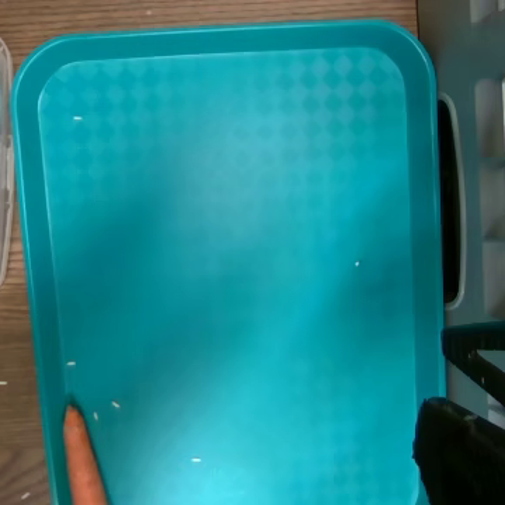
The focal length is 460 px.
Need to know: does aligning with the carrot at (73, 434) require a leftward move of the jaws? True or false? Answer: True
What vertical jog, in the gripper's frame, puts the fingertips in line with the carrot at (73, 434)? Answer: Down 0.191 meters
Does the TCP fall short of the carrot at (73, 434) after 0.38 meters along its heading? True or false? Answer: False
